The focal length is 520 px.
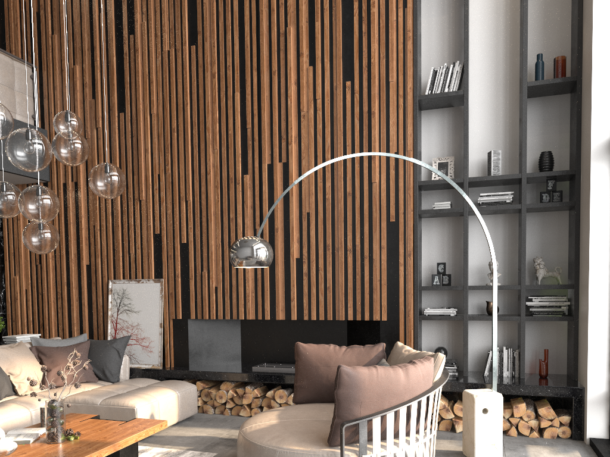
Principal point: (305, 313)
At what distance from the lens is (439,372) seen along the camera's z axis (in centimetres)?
346

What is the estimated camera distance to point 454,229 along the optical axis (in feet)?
17.4

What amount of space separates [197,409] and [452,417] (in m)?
2.56

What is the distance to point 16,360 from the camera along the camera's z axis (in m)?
4.91

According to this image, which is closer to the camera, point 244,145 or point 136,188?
point 244,145

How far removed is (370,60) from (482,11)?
124cm

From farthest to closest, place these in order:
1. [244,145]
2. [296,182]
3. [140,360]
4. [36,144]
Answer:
[140,360]
[244,145]
[296,182]
[36,144]

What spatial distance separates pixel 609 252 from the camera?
4.22m

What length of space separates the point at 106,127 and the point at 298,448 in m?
4.62

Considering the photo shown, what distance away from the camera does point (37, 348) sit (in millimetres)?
5320

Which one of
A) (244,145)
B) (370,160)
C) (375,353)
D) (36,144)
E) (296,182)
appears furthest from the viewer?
(244,145)

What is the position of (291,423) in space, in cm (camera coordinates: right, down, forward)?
(-9, 75, 357)

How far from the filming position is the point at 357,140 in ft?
16.6

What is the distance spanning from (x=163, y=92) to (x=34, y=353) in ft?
10.2

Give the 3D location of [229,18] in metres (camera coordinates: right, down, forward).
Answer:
(-0.78, -3.06, 5.41)

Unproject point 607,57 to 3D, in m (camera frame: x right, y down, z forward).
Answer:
(2.41, -2.04, 4.15)

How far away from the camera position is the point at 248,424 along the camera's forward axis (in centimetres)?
366

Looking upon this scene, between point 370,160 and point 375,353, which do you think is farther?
point 370,160

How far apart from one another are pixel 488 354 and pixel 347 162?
232 centimetres

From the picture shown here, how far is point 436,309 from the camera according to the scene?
5143mm

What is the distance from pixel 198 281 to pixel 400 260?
220cm

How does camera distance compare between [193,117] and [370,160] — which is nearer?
[370,160]

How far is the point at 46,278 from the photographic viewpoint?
636 cm
